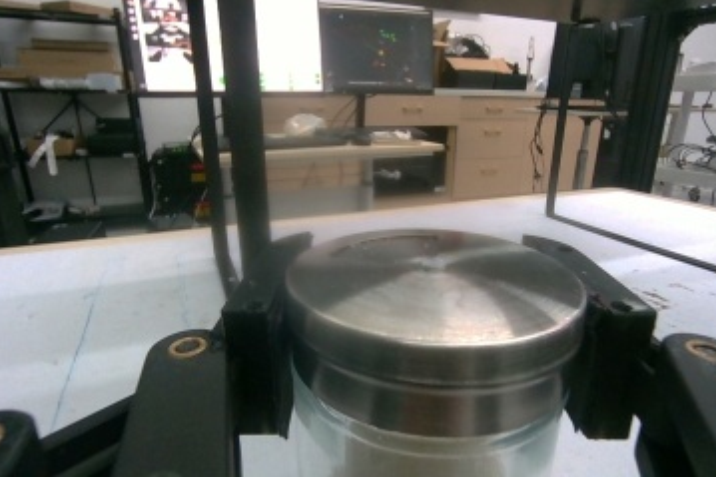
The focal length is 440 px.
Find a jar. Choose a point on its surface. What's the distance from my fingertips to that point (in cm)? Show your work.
Where the fingertips would meet: pixel (408, 267), depth: about 11.4 cm
Jar: pixel (433, 314), depth: about 7.1 cm
Ahead = object depth - fingertip depth = 7.1 - 11.4 = -4.3 cm
Right of the fingertips: about 0.1 cm
Down from the fingertips: about 0.5 cm
Total distance = sqrt(ahead^2 + right^2 + down^2) = sqrt((-4.3)^2 + 0.1^2 + 0.5^2) = 4.3 cm
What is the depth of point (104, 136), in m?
2.494
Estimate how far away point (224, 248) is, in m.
0.349
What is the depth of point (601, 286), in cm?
8.2
